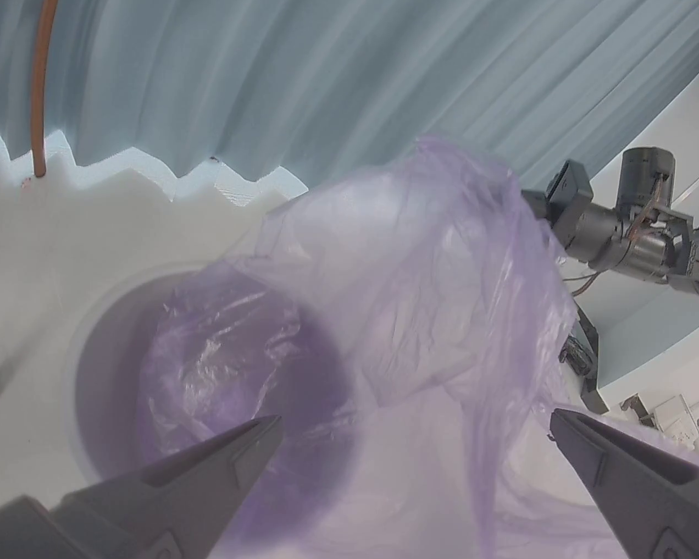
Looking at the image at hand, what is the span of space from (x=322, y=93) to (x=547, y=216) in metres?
0.618

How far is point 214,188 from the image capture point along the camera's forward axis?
0.648 meters

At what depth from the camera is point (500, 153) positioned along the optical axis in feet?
3.264

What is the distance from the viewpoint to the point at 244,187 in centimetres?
69.9

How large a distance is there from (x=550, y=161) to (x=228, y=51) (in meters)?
1.510

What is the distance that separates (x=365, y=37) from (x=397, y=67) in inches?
3.95

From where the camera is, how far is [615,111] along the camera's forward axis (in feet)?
3.132

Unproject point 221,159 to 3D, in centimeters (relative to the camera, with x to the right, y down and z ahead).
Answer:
(-31.8, -28.5, 65.0)

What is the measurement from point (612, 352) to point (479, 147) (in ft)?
4.495

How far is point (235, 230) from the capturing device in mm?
614

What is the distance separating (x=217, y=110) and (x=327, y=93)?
25.8 cm

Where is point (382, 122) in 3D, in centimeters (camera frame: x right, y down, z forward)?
(7.7, -43.4, 72.2)

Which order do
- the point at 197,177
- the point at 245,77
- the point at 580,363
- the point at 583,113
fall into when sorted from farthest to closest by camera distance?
the point at 580,363 > the point at 583,113 > the point at 197,177 > the point at 245,77

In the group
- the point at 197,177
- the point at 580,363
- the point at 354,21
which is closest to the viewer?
the point at 354,21

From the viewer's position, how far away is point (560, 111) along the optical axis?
34.16 inches

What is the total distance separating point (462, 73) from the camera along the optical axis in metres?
0.620

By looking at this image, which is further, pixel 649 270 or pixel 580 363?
pixel 580 363

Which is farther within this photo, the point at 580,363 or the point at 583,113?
the point at 580,363

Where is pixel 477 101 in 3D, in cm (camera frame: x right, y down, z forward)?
(37.7, -56.0, 73.3)

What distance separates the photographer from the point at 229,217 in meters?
0.621

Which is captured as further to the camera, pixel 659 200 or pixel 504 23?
pixel 504 23

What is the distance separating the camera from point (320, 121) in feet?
2.222

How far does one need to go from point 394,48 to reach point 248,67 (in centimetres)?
31.9
